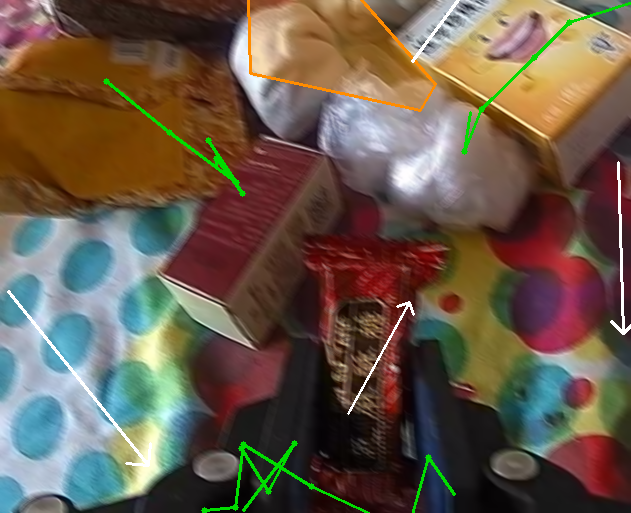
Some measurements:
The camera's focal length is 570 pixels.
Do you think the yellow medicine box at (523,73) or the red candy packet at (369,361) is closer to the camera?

The red candy packet

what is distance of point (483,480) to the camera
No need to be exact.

8 cm

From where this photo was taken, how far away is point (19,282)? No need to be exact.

22 cm

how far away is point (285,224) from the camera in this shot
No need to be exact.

17 cm

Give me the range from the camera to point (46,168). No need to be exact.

21 cm

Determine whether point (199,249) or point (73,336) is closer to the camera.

Point (199,249)

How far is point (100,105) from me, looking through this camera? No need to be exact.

23 cm

